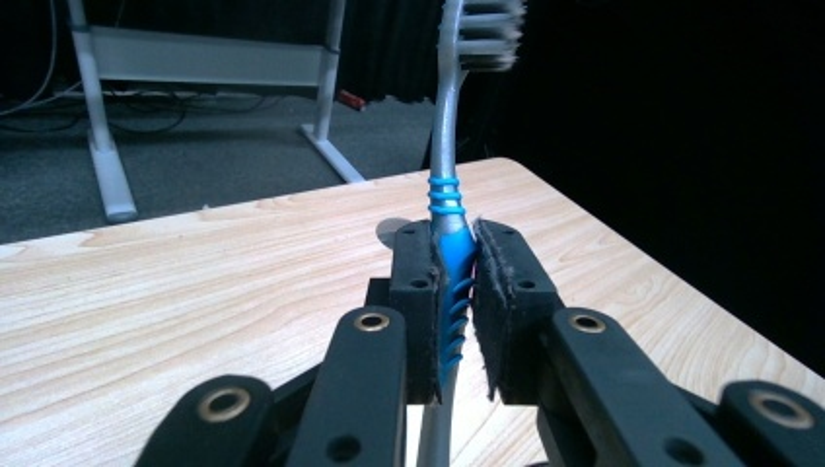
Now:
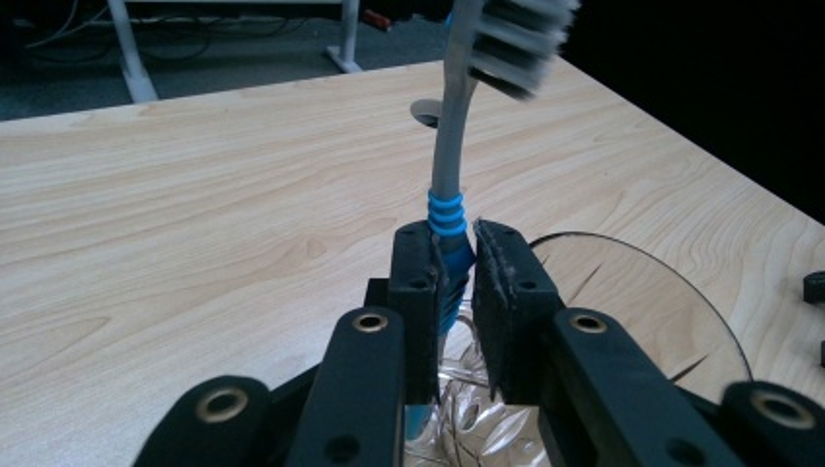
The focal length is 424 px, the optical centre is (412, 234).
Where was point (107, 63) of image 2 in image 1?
[75, 134]
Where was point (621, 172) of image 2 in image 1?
[588, 297]
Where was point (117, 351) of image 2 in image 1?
out of view
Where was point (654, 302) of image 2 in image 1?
out of view
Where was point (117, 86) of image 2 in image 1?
[82, 160]
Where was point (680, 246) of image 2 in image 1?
hidden
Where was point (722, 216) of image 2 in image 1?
[688, 345]
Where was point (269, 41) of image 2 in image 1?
[244, 117]
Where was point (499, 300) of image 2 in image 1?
on the gripper
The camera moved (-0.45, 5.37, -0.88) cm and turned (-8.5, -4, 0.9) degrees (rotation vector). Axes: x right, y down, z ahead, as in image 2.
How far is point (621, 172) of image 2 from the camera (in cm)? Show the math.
Same point in image 1: (588, 297)
Lens distortion: small
Without the rotation = (588, 297) rotated by (8.5, 4, -0.9) degrees = (622, 232)
Shift in y = 232 - 172 = 60 px
Pixels from centre = 232 - 234 = -2 px
Depth = (focal length * move down - pixels from centre * move ahead) / shift = (424 * 5.37 - (-2) * (-0.88)) / 60 = (2276.88 - 1.76) / 60 = 2275.12 / 60 = 37.9 cm
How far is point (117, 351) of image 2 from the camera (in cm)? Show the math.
Same point in image 1: out of view, so can't triangulate
Depth ≈ 18.8 cm
